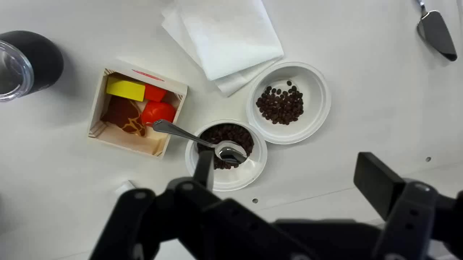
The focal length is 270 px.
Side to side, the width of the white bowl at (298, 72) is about 149 mm.
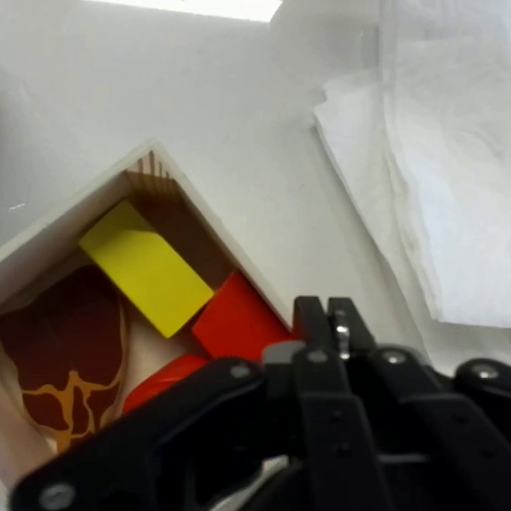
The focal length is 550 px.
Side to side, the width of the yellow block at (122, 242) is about 29 mm.
